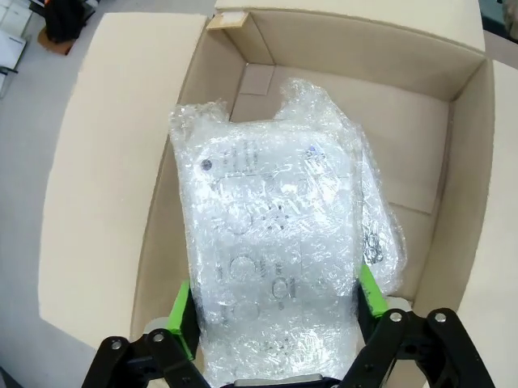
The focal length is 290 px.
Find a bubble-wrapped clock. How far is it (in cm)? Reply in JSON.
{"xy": [268, 234], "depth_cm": 11.6}
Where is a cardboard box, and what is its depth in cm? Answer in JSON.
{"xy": [114, 161], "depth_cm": 23.8}
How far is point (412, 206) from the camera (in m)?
0.268
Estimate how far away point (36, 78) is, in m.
1.782
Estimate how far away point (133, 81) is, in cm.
23.5
